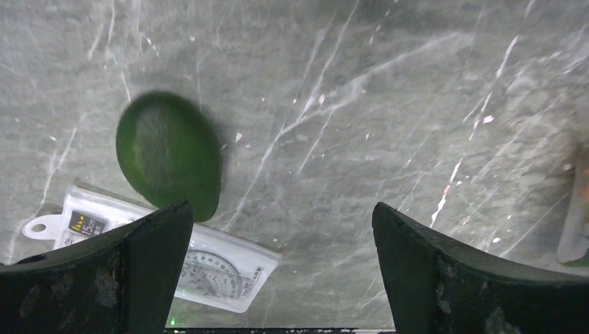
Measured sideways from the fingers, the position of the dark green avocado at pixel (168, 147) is 7.6 centimeters to the left.
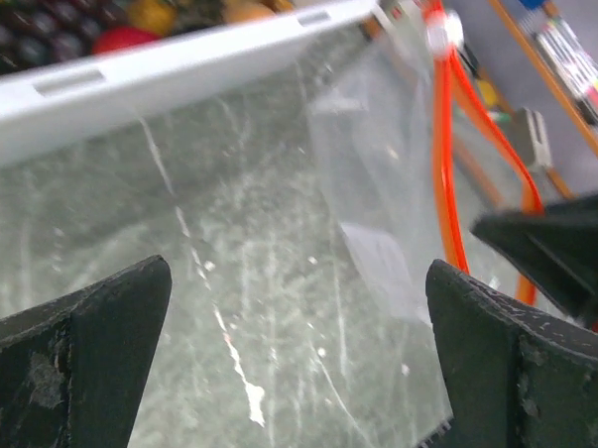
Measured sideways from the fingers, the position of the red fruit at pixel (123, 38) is 15.7 centimeters to the left.
